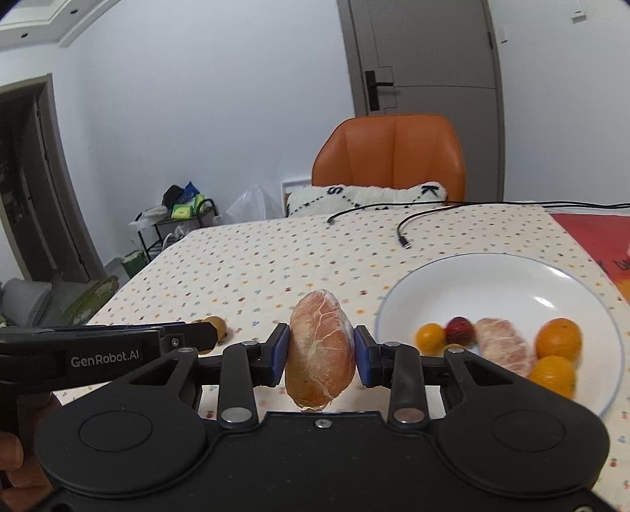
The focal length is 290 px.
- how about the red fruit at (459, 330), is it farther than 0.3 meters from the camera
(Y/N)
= N
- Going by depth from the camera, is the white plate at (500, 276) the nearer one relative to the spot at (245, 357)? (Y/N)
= N
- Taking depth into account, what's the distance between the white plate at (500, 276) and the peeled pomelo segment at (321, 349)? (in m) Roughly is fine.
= 0.22
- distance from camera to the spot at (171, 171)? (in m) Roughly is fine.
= 1.82
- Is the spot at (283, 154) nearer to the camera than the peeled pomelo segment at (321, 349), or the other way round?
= peeled pomelo segment at (321, 349)
